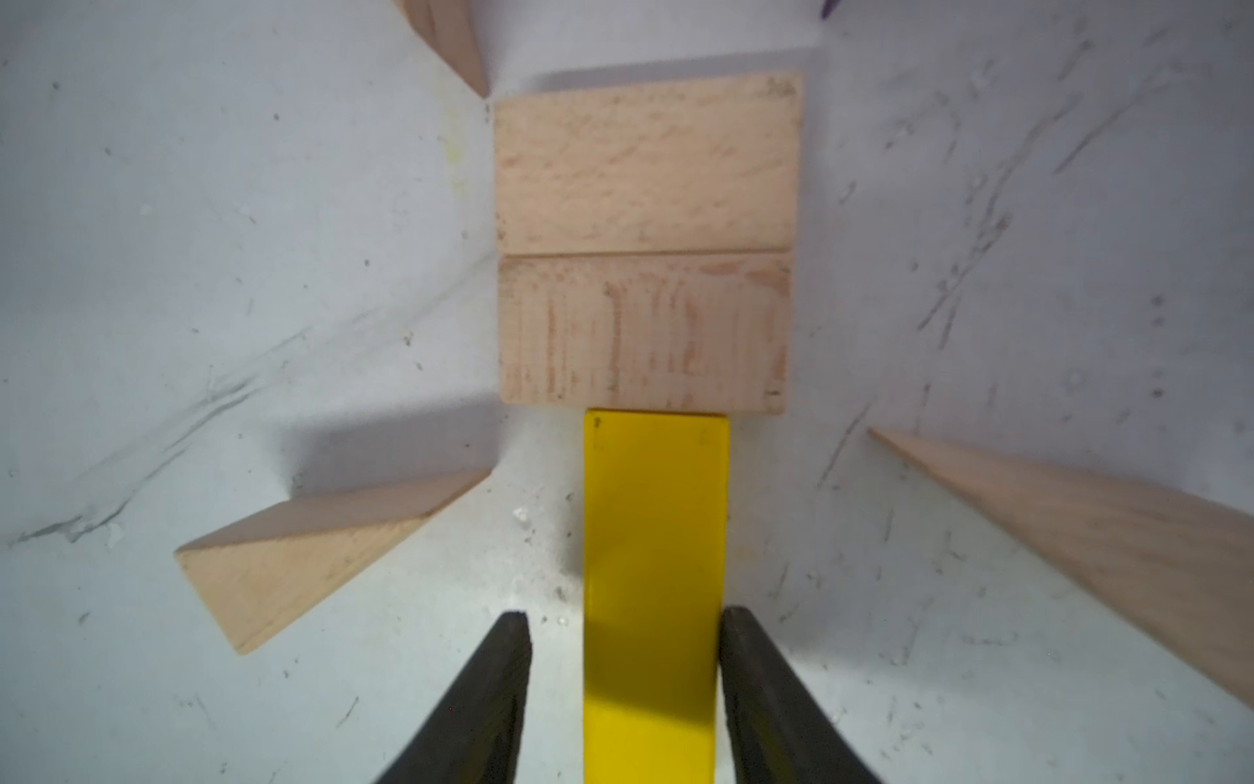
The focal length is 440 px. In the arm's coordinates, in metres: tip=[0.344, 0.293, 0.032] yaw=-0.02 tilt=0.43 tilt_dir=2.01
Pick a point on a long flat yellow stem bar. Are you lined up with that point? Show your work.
Long flat yellow stem bar: pixel (654, 543)
Where the gripper would land: (622, 636)
Offset right in the image ≈ 0.007 m
Offset up in the image ≈ 0.020 m
Image right, in the arm's axes = (cos(yaw), sin(yaw)) = (cos(-0.02), sin(-0.02)) = (1.000, -0.020)
Image up, in the arm's axes = (-sin(yaw), cos(yaw)) = (0.020, 1.000)
Move = offset right × image right + offset up × image up = 0.007 × (1.000, -0.020) + 0.020 × (0.020, 1.000) = (0.007, 0.020) m
Goal = tip + move = (0.344, 0.293) + (0.007, 0.020) = (0.351, 0.313) m
Length of the move = √(0.007² + 0.020²) = 0.021 m
Lined up (within 0.02 m)? 0.021 ≥ 0.02, so no
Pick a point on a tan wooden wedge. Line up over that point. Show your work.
Tan wooden wedge: pixel (305, 550)
Where the gripper would land: (622, 636)
Offset right in the image ≈ -0.065 m
Offset up in the image ≈ 0.018 m
Image right, in the arm's axes = (cos(yaw), sin(yaw)) = (cos(-0.02), sin(-0.02)) = (1.000, -0.020)
Image up, in the arm's axes = (-sin(yaw), cos(yaw)) = (0.020, 1.000)
Move = offset right × image right + offset up × image up = -0.065 × (1.000, -0.020) + 0.018 × (0.020, 1.000) = (-0.065, 0.019) m
Goal = tip + move = (0.344, 0.293) + (-0.065, 0.019) = (0.279, 0.312) m
Length of the move = √((-0.065)² + 0.019²) = 0.068 m
Lined up to begin with (within 0.02 m)? 0.068 ≥ 0.02, so no
